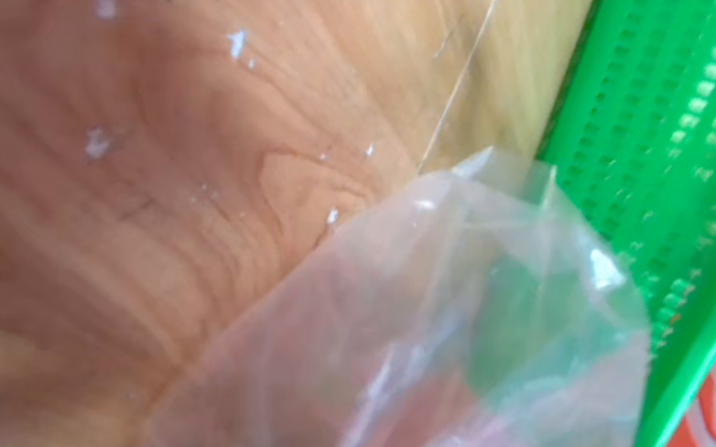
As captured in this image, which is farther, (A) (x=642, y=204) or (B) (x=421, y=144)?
(A) (x=642, y=204)

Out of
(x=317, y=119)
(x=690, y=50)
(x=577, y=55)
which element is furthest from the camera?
(x=577, y=55)

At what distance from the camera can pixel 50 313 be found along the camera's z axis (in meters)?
0.083

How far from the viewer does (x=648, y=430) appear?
1.014 feet

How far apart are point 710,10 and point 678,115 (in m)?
0.043

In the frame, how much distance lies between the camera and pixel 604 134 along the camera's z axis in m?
0.310

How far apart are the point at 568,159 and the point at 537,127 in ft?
0.075

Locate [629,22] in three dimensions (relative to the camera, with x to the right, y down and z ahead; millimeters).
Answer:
(123, -89, 297)

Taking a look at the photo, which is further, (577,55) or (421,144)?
(577,55)

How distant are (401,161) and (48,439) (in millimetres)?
113

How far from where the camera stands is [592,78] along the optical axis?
31.2 cm

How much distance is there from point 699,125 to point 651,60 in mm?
33

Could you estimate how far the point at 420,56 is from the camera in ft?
0.521

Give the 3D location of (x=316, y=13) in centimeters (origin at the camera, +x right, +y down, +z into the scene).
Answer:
(-0.8, -3.6, 11.0)

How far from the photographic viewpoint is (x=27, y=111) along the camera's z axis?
0.218ft

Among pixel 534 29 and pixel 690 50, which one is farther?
pixel 690 50

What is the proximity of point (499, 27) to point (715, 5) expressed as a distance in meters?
0.127

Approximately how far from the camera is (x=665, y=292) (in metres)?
0.302

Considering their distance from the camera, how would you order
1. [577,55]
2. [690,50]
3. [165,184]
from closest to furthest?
1. [165,184]
2. [690,50]
3. [577,55]

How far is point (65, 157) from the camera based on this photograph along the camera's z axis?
0.074 metres

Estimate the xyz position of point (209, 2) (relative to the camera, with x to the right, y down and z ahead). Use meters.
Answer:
(-0.022, -0.030, 0.085)

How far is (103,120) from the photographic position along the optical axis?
0.077 meters
